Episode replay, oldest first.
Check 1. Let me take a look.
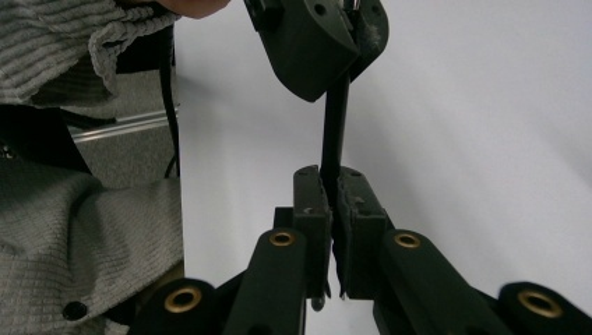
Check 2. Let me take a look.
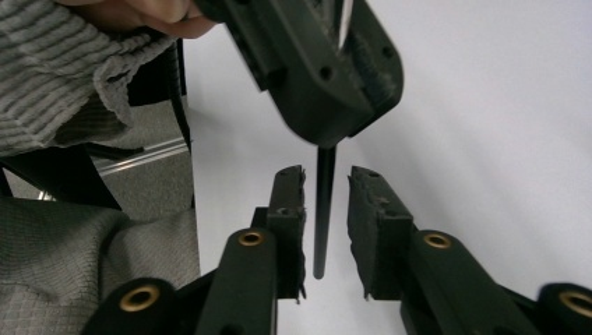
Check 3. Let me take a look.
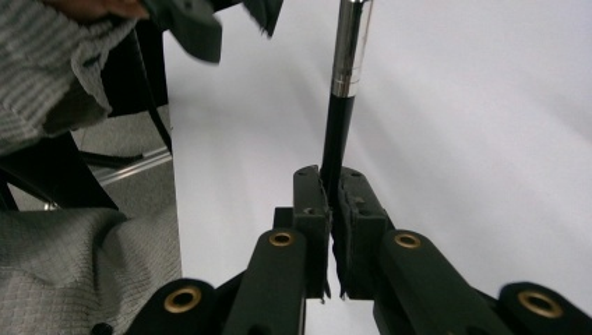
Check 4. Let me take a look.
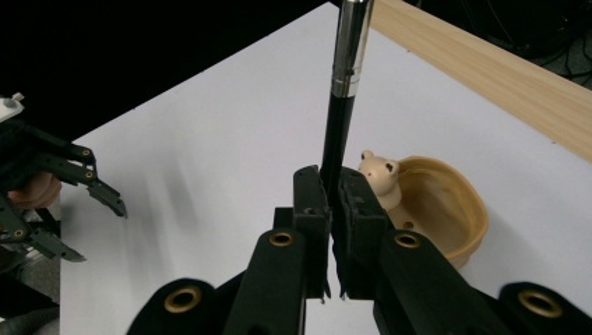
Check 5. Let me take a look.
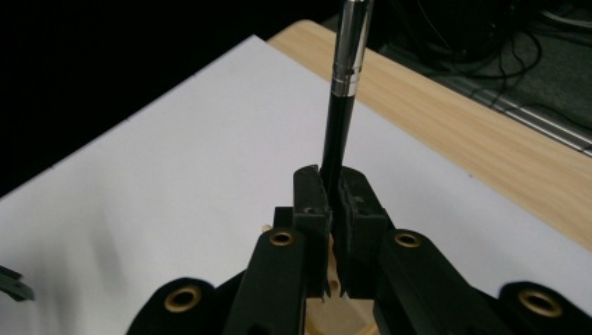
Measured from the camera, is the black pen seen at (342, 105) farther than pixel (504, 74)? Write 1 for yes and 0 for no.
0
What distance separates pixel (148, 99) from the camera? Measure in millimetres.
545
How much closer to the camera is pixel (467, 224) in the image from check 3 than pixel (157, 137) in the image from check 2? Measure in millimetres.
1100
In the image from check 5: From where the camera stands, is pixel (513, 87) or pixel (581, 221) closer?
pixel (581, 221)
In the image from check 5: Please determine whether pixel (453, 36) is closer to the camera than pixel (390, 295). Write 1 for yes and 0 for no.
0
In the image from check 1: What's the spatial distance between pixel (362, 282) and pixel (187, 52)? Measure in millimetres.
323
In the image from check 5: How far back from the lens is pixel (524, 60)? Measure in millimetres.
1359
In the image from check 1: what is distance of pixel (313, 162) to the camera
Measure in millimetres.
235
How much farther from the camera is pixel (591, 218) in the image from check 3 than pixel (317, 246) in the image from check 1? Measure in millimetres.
90
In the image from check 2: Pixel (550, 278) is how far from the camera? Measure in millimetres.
166
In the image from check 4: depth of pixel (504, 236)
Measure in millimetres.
246
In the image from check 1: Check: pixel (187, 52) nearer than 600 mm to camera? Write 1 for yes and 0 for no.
1
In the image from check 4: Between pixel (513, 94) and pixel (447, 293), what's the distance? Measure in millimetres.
392
